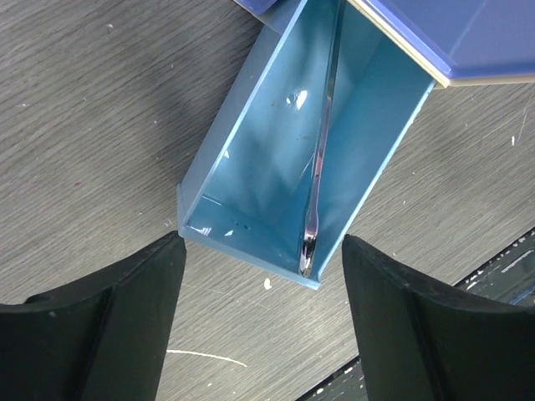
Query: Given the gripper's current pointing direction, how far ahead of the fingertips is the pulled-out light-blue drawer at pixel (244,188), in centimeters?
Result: 6.1cm or so.
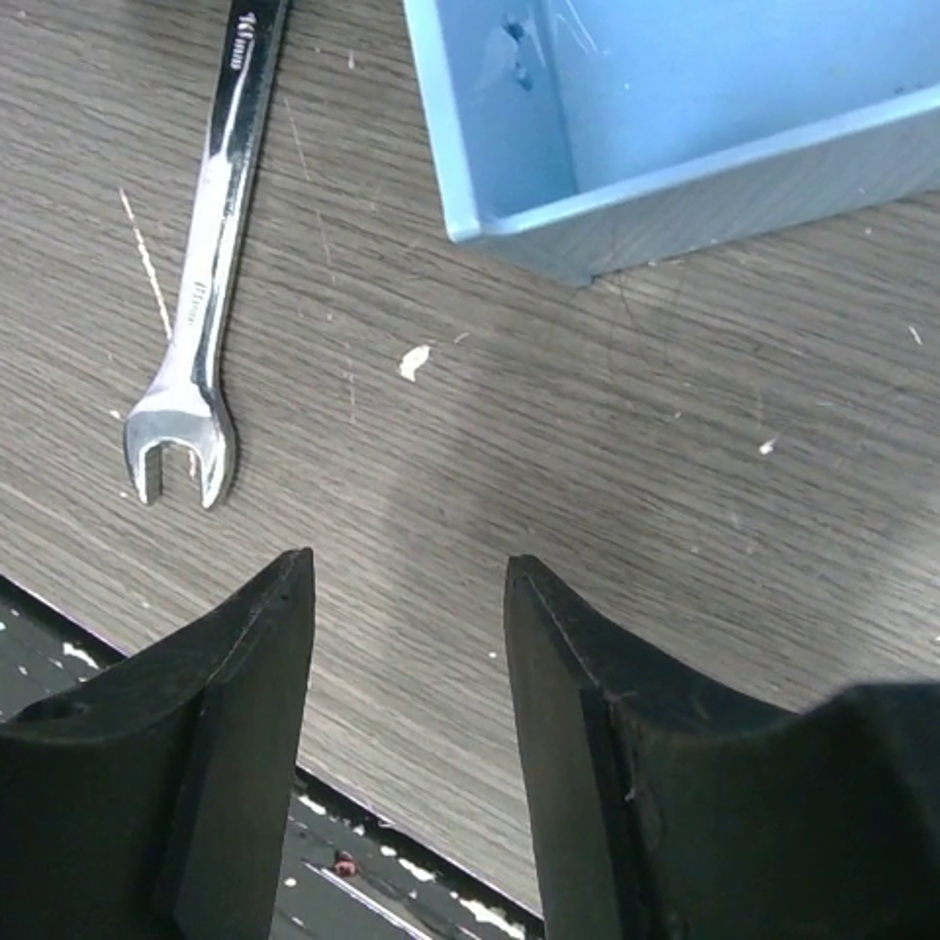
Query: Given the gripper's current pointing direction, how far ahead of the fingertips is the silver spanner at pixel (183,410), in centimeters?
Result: 6.4cm or so.
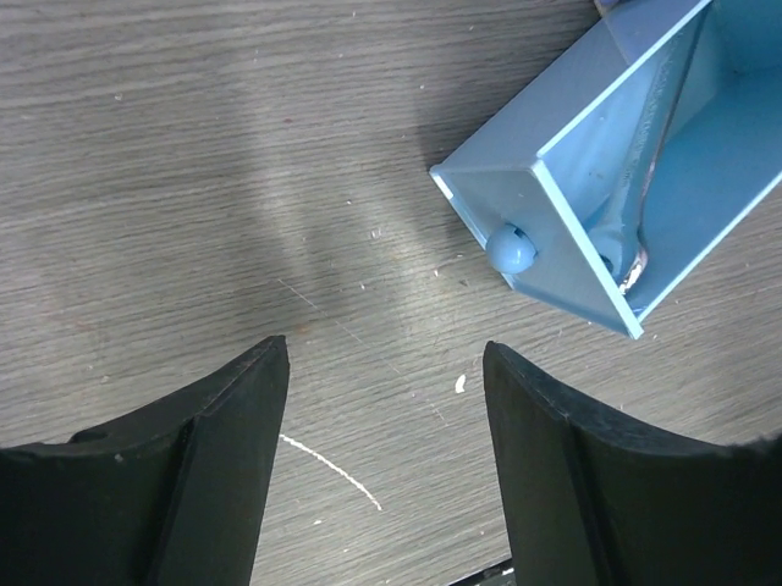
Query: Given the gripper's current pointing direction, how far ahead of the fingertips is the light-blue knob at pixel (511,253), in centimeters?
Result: 4.1cm or so.
